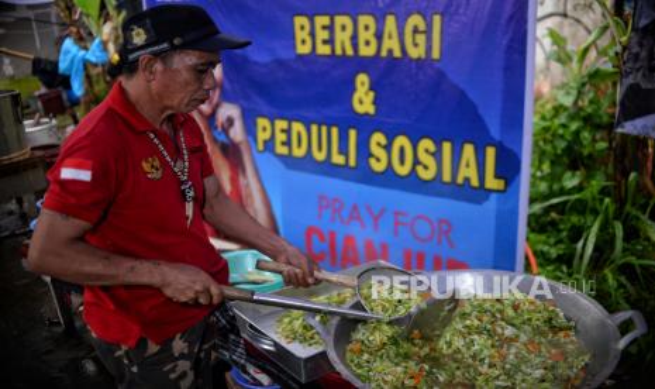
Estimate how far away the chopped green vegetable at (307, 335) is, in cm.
279.1
